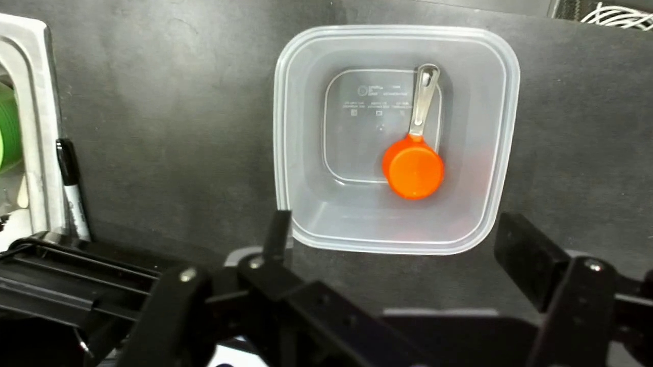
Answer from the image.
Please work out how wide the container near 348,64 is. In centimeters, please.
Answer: 17.5
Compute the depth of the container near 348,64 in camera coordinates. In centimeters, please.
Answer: 35.2
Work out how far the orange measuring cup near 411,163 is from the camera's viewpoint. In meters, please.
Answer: 0.337
